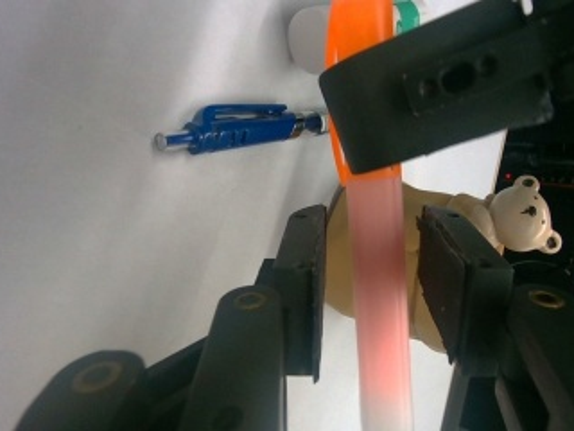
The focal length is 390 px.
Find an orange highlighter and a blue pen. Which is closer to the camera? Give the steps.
Orange highlighter: at (384, 361), depth ≈ 9.0 cm
Blue pen: at (226, 126), depth ≈ 13.5 cm
Comparison: 9.0 < 13.5
Closer: orange highlighter
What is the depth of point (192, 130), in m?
0.127
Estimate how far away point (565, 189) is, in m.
1.754
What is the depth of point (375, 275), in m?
0.088
